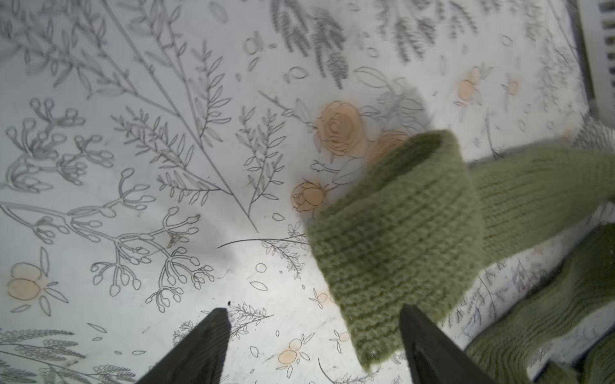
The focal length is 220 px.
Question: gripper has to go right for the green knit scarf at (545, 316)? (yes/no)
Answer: yes

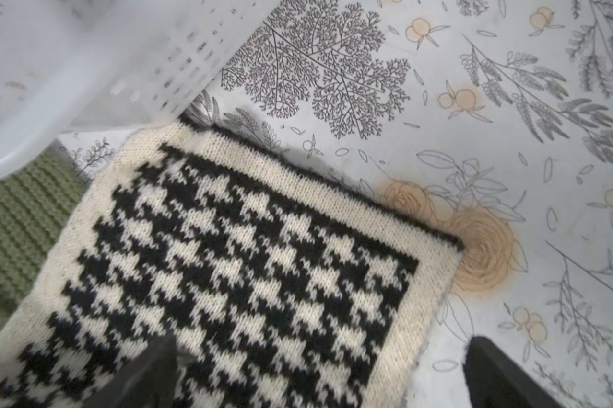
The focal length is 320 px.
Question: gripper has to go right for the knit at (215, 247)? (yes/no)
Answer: no

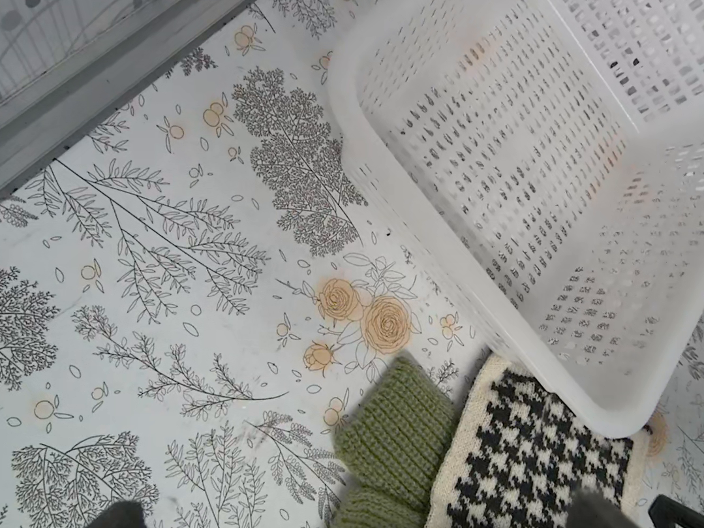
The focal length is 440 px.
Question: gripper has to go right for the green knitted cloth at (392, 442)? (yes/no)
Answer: yes

